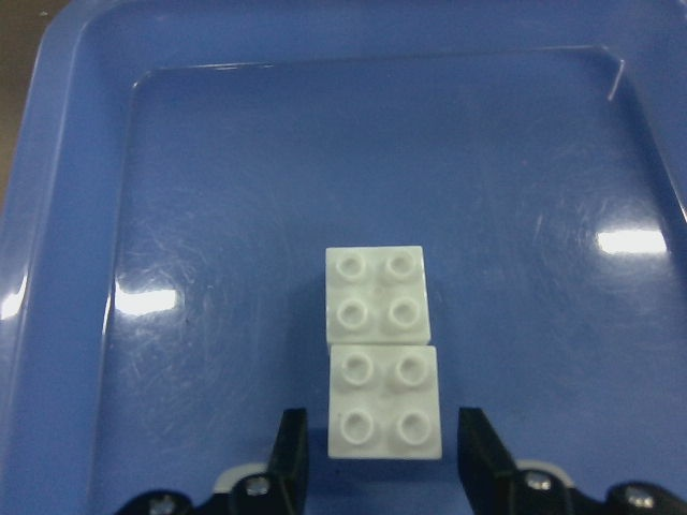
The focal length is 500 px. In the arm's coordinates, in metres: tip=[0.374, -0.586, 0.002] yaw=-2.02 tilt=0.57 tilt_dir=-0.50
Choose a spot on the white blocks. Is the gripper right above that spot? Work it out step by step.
White blocks: at (378, 352)
Spot straight below the gripper: (382, 437)
Offset right in the image: about -0.003 m
Offset up in the image: about 0.022 m
Image right, in the arm's axes = (cos(yaw), sin(yaw)) = (cos(-2.02), sin(-2.02)) = (-0.434, -0.901)
Image up, in the arm's axes = (-sin(yaw), cos(yaw)) = (0.901, -0.434)
Move = offset right * image right + offset up * image up = -0.003 * (-0.434, -0.901) + 0.022 * (0.901, -0.434) = (0.021, -0.007) m
Goal = tip + move = (0.374, -0.586) + (0.021, -0.007) = (0.395, -0.593) m
Distance to move = sqrt(0.021^2 + (-0.007)^2) = 0.022 m
Lined up (within 0.02 m)? 0.022 >= 0.02, so no
